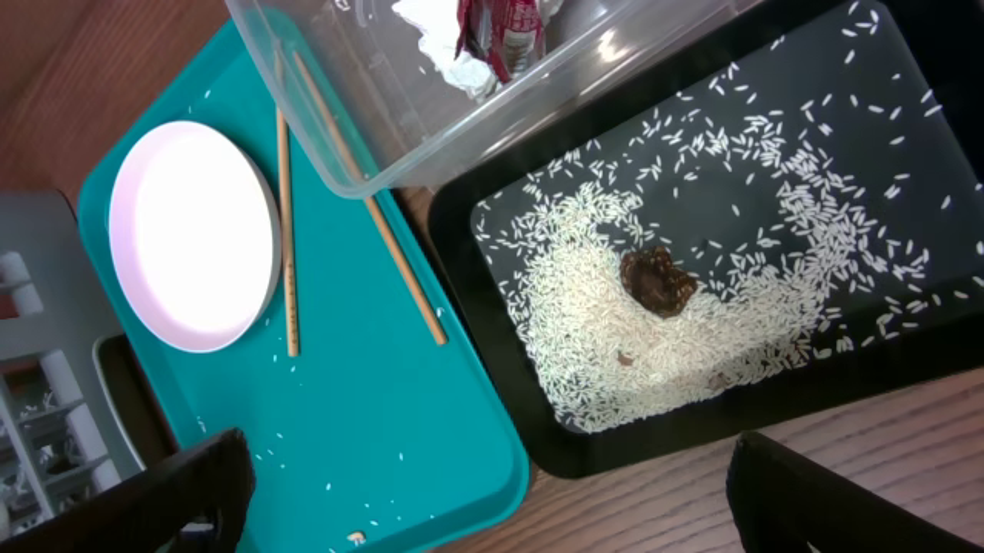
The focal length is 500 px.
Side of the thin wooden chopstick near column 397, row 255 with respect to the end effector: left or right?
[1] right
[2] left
2
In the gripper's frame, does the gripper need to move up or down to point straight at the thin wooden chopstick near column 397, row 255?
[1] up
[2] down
2
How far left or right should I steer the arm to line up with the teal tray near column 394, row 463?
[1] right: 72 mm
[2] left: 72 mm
2
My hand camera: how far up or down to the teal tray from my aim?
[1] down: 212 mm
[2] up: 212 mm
1
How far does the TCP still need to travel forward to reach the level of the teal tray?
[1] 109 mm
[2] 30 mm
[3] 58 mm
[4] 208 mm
4
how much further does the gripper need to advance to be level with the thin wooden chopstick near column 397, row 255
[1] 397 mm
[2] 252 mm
2
